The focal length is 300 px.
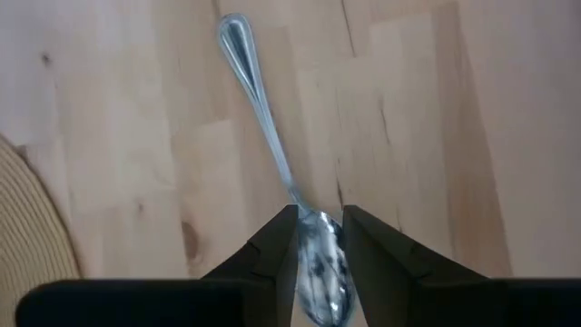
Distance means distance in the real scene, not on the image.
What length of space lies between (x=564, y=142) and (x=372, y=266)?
12.6cm

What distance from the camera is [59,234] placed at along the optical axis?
0.203 metres

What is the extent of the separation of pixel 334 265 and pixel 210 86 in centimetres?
12.6

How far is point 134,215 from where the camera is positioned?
0.624 ft

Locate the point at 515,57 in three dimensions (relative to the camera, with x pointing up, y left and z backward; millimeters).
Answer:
(53, -108, -141)

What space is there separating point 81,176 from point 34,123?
58mm

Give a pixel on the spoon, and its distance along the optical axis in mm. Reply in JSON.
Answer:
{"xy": [324, 263], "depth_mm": 145}

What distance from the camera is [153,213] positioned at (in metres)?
0.187

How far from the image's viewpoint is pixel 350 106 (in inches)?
6.27

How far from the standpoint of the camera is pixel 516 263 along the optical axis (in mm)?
139

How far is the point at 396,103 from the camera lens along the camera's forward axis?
154 mm

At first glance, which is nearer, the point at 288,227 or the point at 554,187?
the point at 288,227

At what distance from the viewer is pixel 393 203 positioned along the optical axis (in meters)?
0.153

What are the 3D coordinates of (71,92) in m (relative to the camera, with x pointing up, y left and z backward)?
(0.053, 0.156, -0.205)

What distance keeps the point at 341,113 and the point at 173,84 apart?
108mm

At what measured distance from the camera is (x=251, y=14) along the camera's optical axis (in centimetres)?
17.4

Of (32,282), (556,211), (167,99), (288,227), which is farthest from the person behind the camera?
(32,282)

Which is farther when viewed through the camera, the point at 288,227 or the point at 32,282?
the point at 32,282
